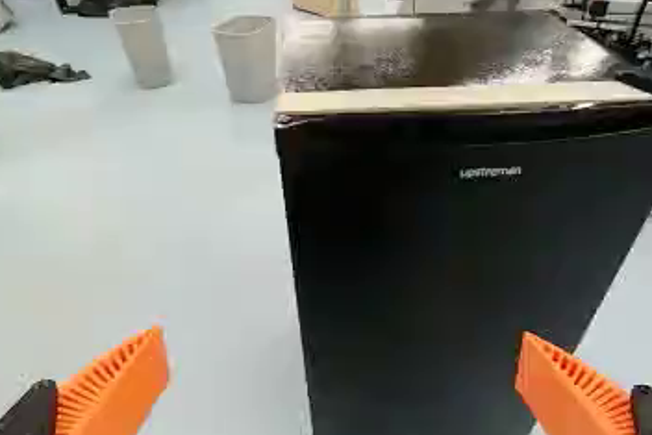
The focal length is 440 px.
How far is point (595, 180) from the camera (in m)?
0.520
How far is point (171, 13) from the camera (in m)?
4.005
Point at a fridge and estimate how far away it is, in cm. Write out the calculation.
Pixel: (458, 280)
Endpoints: (291, 249), (649, 212)
Apparent size = √((649 - 291)² + (249 - 212)²) = 360 px
Real size ≈ 45.6 cm
Distance from the camera = focal length · real size / apparent size = 440 · 45.6 / 360 = 55.7 cm
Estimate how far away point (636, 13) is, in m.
2.055
